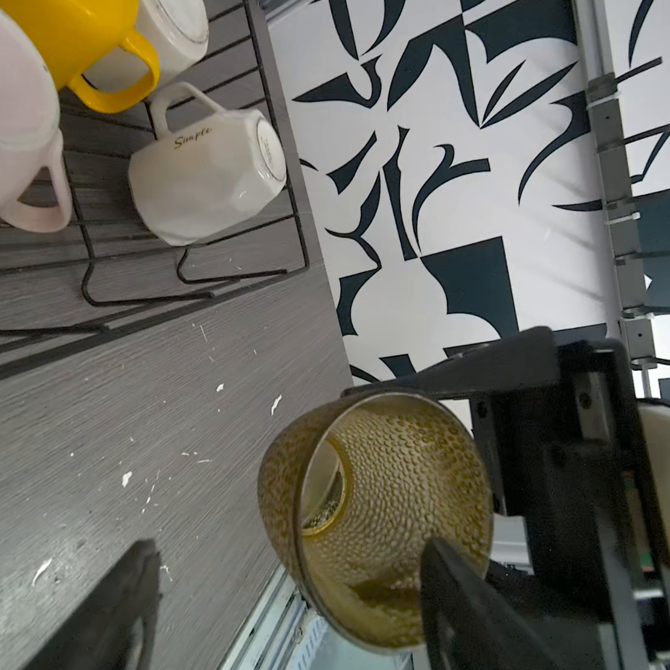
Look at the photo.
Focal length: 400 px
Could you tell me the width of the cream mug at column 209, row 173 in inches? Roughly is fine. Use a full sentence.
The physical width of the cream mug at column 209, row 173 comes out to 4 inches.

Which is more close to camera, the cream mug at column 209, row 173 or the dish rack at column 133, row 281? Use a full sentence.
Of the cream mug at column 209, row 173 and the dish rack at column 133, row 281, the camera is closer to the cream mug.

